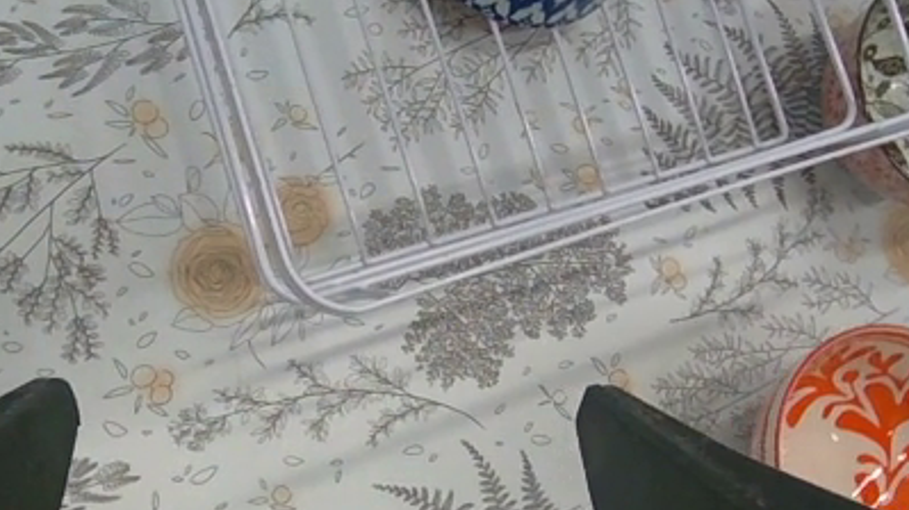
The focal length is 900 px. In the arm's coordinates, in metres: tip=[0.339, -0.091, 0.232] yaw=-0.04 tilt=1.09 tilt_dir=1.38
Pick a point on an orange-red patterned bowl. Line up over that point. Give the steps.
Orange-red patterned bowl: pixel (885, 417)
Spot straight below the gripper: (175, 439)
Gap right in the image: about 0.304 m
Gap up in the image: about 0.012 m
Image right, in the arm's axes = (cos(yaw), sin(yaw)) = (cos(-0.04), sin(-0.04)) = (0.999, -0.040)
Image up, in the arm's axes = (-sin(yaw), cos(yaw)) = (0.040, 0.999)
Move = gap right * image right + gap up * image up = 0.304 * (0.999, -0.040) + 0.012 * (0.040, 0.999) = (0.304, 0.000) m
Target = tip + move = (0.339, -0.091) + (0.304, 0.000) = (0.643, -0.091) m
Length of the move = sqrt(0.304^2 + 0.000^2) = 0.304 m
Already lined up (within 0.02 m)? 0.304 >= 0.02, so no
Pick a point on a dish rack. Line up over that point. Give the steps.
Dish rack: pixel (413, 144)
Spot straight below the gripper: (175, 439)
Gap right in the image: about 0.098 m
Gap up in the image: about 0.130 m
Image right, in the arm's axes = (cos(yaw), sin(yaw)) = (cos(-0.04), sin(-0.04)) = (0.999, -0.040)
Image up, in the arm's axes = (-sin(yaw), cos(yaw)) = (0.040, 0.999)
Move = gap right * image right + gap up * image up = 0.098 * (0.999, -0.040) + 0.130 * (0.040, 0.999) = (0.103, 0.126) m
Target = tip + move = (0.339, -0.091) + (0.103, 0.126) = (0.442, 0.035) m
Length of the move = sqrt(0.103^2 + 0.126^2) = 0.163 m
Already lined up (within 0.02 m)? 0.163 >= 0.02, so no
